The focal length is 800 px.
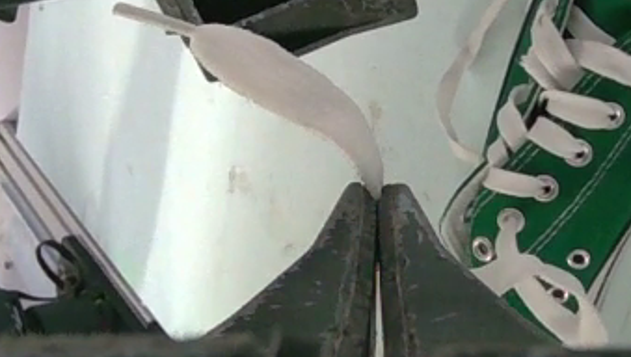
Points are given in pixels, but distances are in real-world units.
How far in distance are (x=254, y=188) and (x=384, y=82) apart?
0.147 meters

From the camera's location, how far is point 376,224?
0.396 feet

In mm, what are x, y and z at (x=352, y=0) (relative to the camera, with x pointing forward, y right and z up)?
(302, 15, 68)

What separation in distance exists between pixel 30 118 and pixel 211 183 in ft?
1.144

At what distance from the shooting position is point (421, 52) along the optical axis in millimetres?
401

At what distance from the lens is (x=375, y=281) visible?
103 mm

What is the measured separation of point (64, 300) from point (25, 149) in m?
0.229

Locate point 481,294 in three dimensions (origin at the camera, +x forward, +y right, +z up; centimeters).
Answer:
(9.2, 1.9, -1.3)

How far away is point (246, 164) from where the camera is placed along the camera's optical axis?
0.540 meters

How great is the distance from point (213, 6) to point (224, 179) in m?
0.272

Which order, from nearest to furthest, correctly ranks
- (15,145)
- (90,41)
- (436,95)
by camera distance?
1. (436,95)
2. (90,41)
3. (15,145)

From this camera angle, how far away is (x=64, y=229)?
794 millimetres

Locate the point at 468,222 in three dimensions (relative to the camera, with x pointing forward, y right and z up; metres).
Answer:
(0.303, 0.058, -0.016)

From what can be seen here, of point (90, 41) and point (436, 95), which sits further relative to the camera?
point (90, 41)

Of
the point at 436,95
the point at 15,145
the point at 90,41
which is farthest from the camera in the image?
the point at 15,145

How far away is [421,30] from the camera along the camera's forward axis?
0.399 m

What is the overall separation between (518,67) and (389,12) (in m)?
0.056

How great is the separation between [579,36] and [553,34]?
12mm

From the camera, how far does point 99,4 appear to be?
2.265ft

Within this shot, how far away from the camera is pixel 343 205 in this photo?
13.2cm

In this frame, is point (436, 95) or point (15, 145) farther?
point (15, 145)

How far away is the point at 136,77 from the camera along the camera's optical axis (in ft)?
2.138
